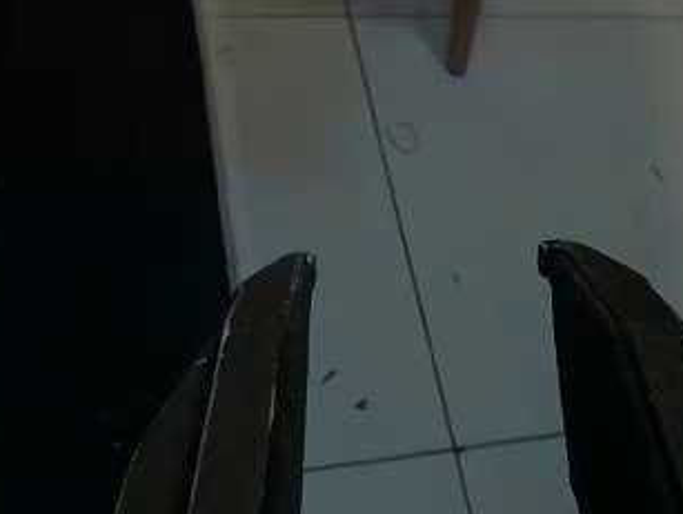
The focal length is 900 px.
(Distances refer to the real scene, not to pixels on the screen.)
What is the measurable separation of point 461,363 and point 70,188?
0.436m

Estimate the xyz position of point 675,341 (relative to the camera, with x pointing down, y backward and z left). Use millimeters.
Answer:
(8, -88, -32)

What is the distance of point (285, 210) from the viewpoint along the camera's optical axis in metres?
0.970

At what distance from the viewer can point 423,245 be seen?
3.213ft

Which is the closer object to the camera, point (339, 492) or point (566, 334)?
point (566, 334)

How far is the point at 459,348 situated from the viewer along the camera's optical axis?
0.932m

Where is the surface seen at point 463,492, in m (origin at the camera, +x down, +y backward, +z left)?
(0.217, -0.870, -0.114)

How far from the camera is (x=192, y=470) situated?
76mm

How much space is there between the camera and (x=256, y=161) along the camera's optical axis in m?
0.993

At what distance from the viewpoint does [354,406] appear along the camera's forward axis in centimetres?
88.7

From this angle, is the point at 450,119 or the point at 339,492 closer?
the point at 339,492

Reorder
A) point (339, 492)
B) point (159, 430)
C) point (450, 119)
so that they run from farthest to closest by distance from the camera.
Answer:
point (450, 119)
point (339, 492)
point (159, 430)

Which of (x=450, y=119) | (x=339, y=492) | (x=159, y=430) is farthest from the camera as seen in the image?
(x=450, y=119)

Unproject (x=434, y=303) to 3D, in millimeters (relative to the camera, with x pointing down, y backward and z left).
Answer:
(47, -951, -98)

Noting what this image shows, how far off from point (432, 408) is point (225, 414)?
2.743 ft

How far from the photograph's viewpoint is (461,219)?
100.6 centimetres

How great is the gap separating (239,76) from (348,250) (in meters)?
0.254

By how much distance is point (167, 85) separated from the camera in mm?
1020

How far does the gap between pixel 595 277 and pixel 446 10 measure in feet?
3.687

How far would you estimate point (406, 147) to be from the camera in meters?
1.038

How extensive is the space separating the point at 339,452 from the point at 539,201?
376mm

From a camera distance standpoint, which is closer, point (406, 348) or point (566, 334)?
point (566, 334)
